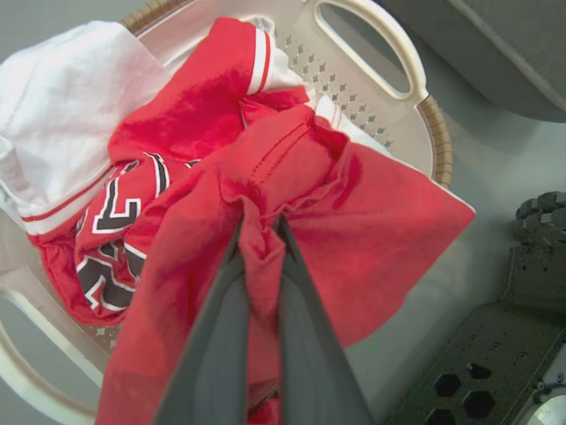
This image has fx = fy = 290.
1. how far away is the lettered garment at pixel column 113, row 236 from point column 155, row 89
Just about 12 cm.
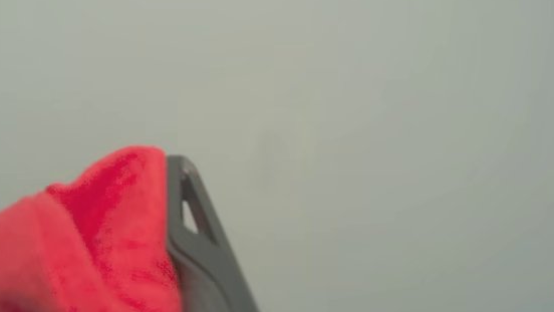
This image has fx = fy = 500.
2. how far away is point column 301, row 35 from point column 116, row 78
Just about 24 cm.
